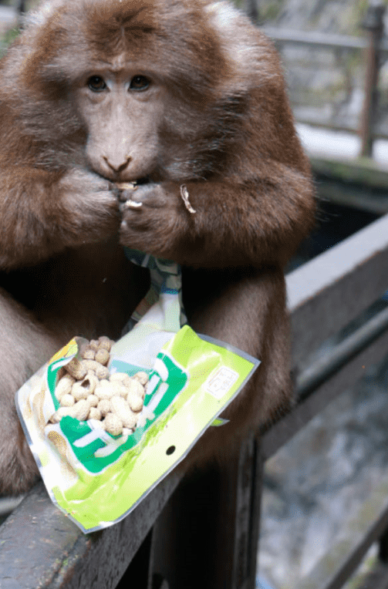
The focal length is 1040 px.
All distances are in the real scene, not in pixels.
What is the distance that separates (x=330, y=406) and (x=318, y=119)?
2881mm

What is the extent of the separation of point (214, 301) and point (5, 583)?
69cm

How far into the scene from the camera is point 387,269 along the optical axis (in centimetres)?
228

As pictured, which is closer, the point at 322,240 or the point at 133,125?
the point at 133,125

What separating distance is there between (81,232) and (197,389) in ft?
0.91

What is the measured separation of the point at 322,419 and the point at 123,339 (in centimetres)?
938

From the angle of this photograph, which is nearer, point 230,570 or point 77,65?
point 77,65

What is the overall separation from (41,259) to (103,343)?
0.20 metres

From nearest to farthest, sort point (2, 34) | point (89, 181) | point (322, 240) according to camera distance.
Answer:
point (89, 181), point (322, 240), point (2, 34)

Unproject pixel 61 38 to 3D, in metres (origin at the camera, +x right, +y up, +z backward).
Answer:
(-0.19, 0.37, -1.44)

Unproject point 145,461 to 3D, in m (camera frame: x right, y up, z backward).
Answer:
(-0.05, -0.18, -1.15)

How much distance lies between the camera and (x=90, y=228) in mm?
1362

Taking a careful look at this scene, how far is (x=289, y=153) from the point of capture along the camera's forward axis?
1.55m

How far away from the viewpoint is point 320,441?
10.5m

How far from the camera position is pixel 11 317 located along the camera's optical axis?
1494 millimetres

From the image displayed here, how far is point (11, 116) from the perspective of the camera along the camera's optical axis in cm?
151

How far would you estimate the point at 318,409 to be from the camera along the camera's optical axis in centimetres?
217

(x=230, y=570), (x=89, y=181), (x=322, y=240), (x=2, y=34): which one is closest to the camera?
(x=89, y=181)

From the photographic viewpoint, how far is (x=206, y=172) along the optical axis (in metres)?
1.49

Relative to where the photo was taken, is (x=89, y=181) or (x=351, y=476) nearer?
(x=89, y=181)

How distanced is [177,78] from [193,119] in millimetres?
70

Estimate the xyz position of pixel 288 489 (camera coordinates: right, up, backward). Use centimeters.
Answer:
(89, -186, -1043)

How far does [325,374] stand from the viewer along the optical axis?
215cm
